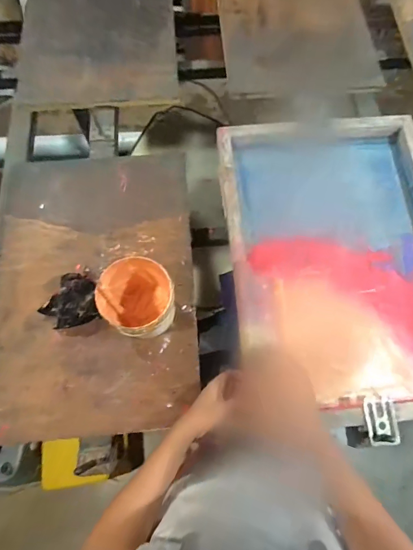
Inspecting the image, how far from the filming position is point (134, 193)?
32.18 inches

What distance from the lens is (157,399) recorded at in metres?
0.61

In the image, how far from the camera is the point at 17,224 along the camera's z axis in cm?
73.0

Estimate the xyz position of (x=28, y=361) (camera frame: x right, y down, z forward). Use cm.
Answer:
(-33.8, 16.7, 63.4)

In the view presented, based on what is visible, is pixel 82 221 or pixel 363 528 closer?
pixel 363 528

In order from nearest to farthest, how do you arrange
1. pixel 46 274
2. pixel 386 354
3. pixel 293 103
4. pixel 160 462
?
pixel 160 462, pixel 386 354, pixel 46 274, pixel 293 103

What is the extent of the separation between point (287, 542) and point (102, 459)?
0.38 m

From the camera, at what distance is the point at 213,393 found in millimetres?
572

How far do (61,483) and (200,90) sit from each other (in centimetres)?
217.5

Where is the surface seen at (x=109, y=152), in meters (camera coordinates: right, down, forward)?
(-0.238, -0.298, 0.856)

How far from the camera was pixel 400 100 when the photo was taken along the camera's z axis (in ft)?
7.00

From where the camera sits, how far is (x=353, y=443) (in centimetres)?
59.3

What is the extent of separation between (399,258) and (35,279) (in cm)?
77.3

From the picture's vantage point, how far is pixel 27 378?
605 millimetres

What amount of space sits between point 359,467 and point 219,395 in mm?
1560

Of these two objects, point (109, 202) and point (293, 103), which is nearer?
point (109, 202)

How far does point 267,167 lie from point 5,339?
68.6 cm

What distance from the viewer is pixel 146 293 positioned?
65.3 cm

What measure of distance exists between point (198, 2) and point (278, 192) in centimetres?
183.3

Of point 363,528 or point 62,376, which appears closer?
point 363,528

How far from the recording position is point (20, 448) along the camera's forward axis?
116.6cm

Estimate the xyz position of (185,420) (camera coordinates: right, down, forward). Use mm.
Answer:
(-35, 243, 533)

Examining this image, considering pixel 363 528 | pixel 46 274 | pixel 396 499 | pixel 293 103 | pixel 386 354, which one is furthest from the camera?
pixel 396 499
